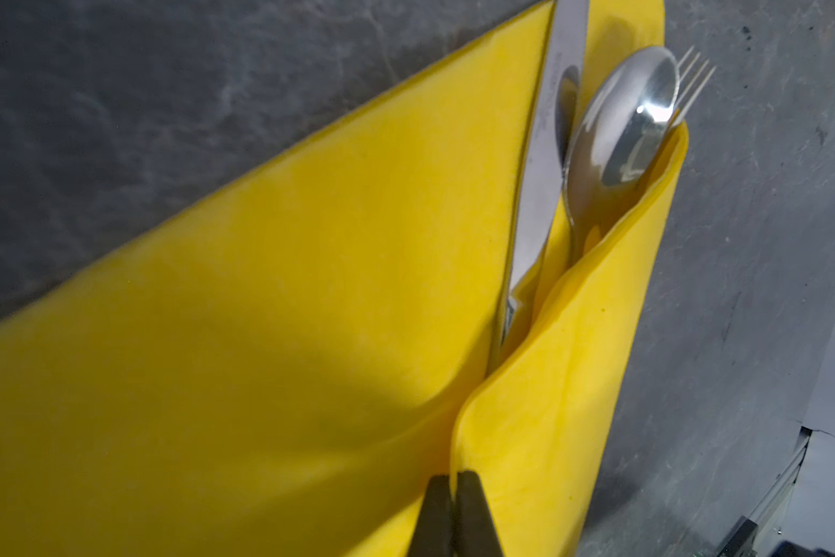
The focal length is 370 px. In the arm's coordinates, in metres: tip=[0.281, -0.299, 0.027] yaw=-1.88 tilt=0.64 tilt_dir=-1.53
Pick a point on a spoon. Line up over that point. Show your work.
Spoon: at (618, 139)
Spot straight below the gripper: (425, 478)
Error right in the picture ≈ 0.051 m
Error up in the picture ≈ 0.084 m
Picture right, in the arm's axes = (cos(yaw), sin(yaw)) = (cos(-1.88), sin(-1.88)) = (-0.304, -0.953)
Picture up, in the arm's axes = (-sin(yaw), cos(yaw)) = (0.953, -0.304)
Move = error right × picture right + error up × picture up = 0.051 × (-0.304, -0.953) + 0.084 × (0.953, -0.304) = (0.065, -0.074) m
New position = tip + move = (0.281, -0.299) + (0.065, -0.074) = (0.346, -0.373) m
Distance to move = √(0.065² + (-0.074)²) = 0.098 m
Lined up before moving (within 0.02 m)? 0.098 ≥ 0.02, so no
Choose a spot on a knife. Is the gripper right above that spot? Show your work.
Knife: at (567, 38)
Spot straight below the gripper: (425, 478)
Error right in the picture ≈ 0.040 m
Error up in the picture ≈ 0.106 m
Picture right, in the arm's axes = (cos(yaw), sin(yaw)) = (cos(-1.88), sin(-1.88)) = (-0.304, -0.953)
Picture up, in the arm's axes = (-sin(yaw), cos(yaw)) = (0.953, -0.304)
Move = error right × picture right + error up × picture up = 0.040 × (-0.304, -0.953) + 0.106 × (0.953, -0.304) = (0.089, -0.070) m
New position = tip + move = (0.281, -0.299) + (0.089, -0.070) = (0.370, -0.369) m
Distance to move = √(0.089² + (-0.070)²) = 0.113 m
Lined up (within 0.02 m)? 0.113 ≥ 0.02, so no
